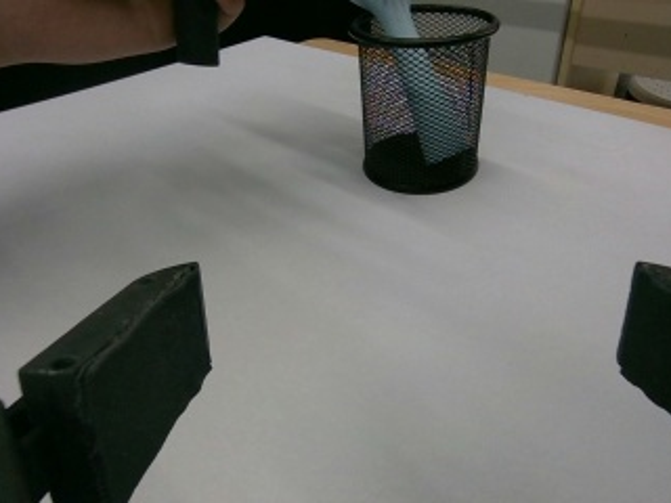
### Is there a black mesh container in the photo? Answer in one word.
Yes

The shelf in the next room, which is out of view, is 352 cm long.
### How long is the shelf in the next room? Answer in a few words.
352 cm

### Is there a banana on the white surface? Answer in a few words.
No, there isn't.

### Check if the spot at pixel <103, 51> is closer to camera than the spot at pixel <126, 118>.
Yes

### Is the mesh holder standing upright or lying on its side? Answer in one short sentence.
It is standing upright.

